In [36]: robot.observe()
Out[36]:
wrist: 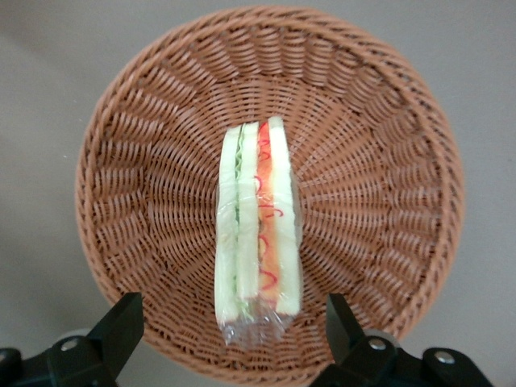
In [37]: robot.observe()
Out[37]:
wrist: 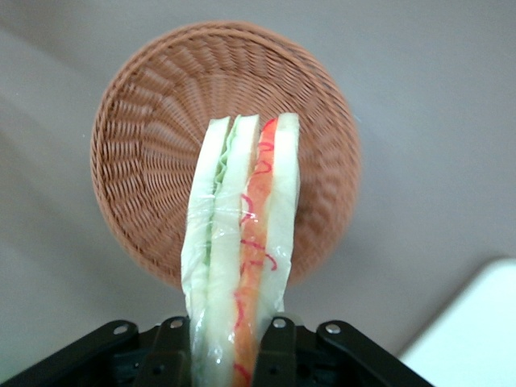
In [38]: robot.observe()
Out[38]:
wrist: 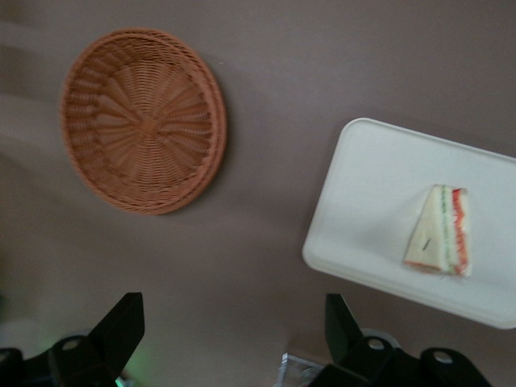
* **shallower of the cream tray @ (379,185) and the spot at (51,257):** The cream tray @ (379,185)
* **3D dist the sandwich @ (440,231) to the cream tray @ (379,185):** 0.113 meters
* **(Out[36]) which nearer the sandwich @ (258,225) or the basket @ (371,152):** The sandwich
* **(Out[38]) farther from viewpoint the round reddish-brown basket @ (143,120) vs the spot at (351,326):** The round reddish-brown basket @ (143,120)
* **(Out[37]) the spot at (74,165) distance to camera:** 0.410 meters
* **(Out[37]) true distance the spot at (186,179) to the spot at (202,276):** 0.264 meters
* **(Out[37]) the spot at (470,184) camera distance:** 0.346 meters
